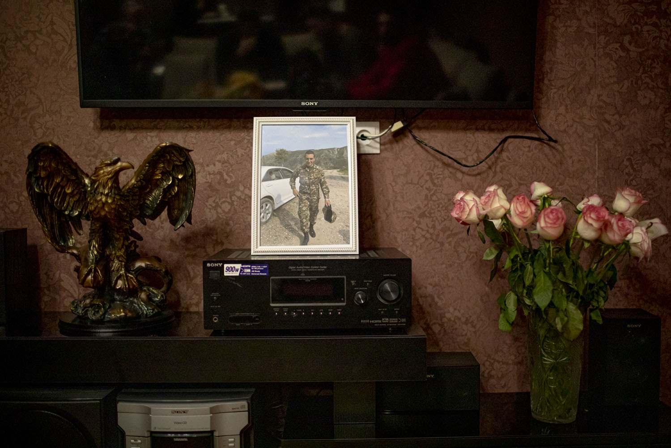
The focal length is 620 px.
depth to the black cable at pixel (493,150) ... 60.7in
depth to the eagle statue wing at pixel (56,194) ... 50.8in
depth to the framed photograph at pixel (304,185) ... 54.1in
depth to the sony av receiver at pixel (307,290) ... 49.1in
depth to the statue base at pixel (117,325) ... 50.2in
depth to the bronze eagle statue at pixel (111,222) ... 51.5in
